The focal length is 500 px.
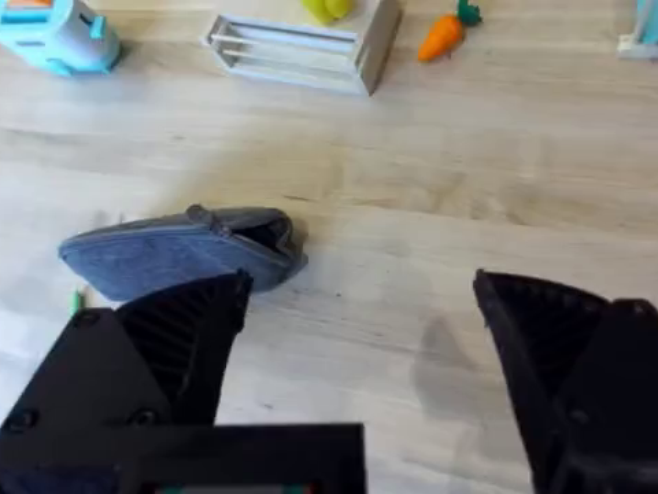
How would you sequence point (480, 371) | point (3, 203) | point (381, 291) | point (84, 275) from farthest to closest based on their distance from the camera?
point (3, 203), point (84, 275), point (381, 291), point (480, 371)

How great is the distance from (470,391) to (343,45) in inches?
14.21

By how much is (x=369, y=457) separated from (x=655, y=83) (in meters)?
0.433

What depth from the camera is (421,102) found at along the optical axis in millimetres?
514

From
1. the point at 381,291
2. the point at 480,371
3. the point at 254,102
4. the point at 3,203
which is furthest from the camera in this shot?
the point at 3,203

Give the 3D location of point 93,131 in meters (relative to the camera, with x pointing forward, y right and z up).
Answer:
(0.649, -0.296, 0.147)

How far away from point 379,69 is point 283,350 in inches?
12.20

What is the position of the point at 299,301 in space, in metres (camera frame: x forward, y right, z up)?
(0.506, -0.029, -0.054)

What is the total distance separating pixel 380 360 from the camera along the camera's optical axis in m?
0.468

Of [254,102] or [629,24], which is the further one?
[254,102]

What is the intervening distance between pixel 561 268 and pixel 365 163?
21.5cm

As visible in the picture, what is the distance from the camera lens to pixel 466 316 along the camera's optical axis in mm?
452

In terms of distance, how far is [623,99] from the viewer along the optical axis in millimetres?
451

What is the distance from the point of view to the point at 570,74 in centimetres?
47.2

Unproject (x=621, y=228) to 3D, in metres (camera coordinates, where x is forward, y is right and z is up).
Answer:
(0.427, 0.258, 0.016)

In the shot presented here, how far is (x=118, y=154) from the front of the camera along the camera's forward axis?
0.627 metres

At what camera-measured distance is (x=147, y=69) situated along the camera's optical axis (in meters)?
0.646

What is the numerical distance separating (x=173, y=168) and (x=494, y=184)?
0.362 metres

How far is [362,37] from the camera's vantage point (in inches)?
19.19

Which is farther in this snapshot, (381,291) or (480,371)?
(381,291)

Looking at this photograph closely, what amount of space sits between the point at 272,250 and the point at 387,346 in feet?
0.463

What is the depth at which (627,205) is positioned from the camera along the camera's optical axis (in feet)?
1.411

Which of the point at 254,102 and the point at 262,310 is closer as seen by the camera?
the point at 262,310
